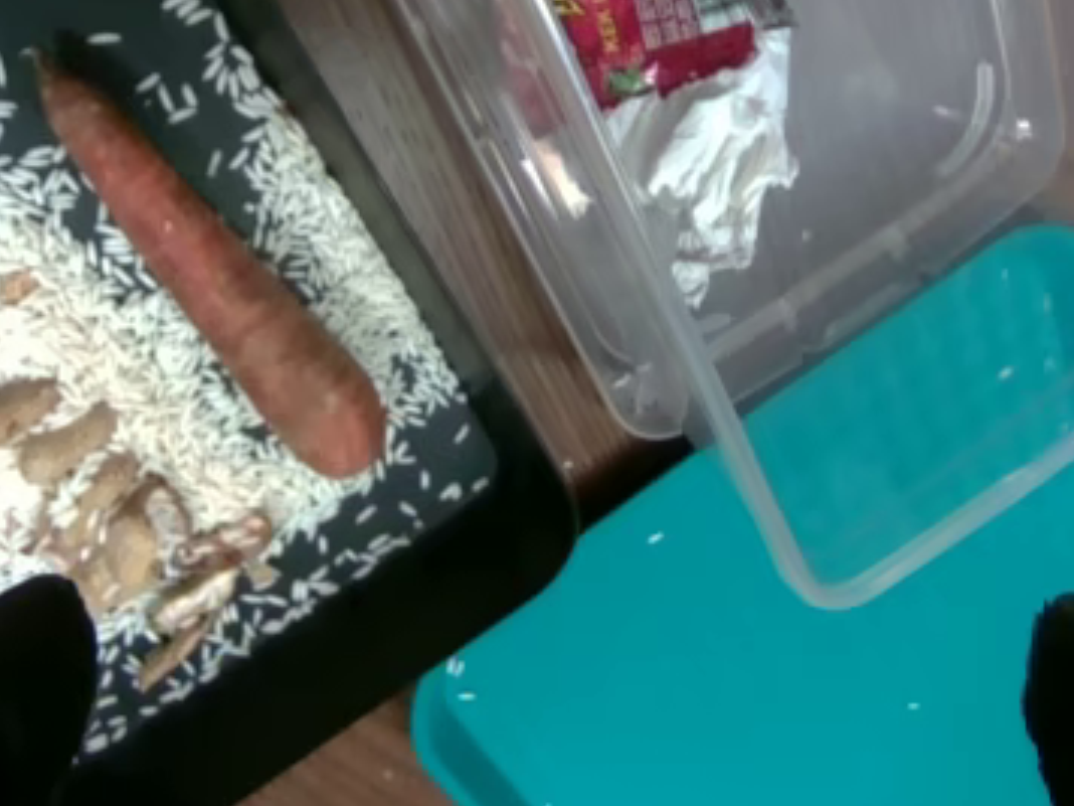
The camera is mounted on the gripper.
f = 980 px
### How broad is the carrot? No need to be exact.
21 mm.

### Camera distance of the carrot? No need to be exact.
246 mm.

### Need depth of the teal tray from the camera. No need to be exact.
376 mm.

### How far from the carrot located at (303, 381) is the teal tray located at (671, 698)? No need to be exact.
215 mm.

### The carrot: how long? No need to be exact.
119 mm.

